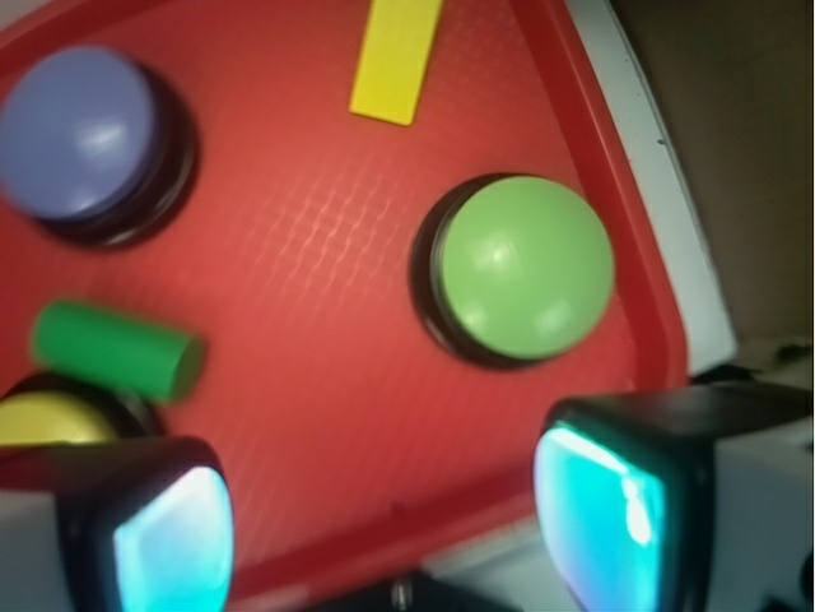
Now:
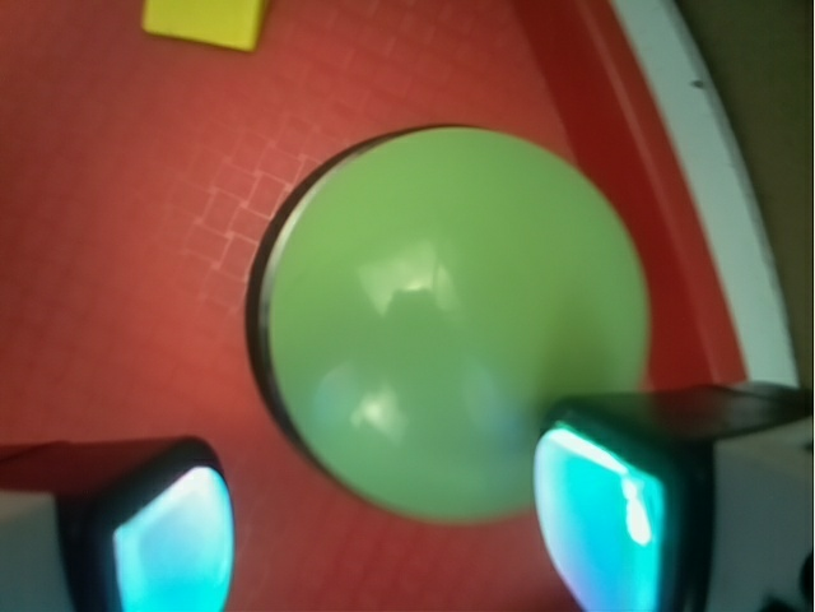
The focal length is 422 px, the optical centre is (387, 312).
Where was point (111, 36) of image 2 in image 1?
[329, 112]
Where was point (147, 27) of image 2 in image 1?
[351, 110]
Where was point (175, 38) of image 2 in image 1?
[366, 117]
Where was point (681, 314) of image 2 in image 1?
[640, 275]
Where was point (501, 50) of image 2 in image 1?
[543, 127]
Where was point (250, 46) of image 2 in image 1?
[409, 122]
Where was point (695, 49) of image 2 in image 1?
[661, 119]
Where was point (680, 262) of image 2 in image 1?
[639, 246]
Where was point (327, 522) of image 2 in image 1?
[443, 386]
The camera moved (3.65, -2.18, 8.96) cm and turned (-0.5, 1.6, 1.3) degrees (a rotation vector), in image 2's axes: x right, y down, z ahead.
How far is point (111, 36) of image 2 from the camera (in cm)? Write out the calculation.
Same point in image 1: (329, 112)
Lens distortion: too large to triangulate
Depth ~ 9.8 cm
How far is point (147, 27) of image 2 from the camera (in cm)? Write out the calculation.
Same point in image 1: (351, 110)
Lens distortion: too large to triangulate
Depth ~ 9.7 cm
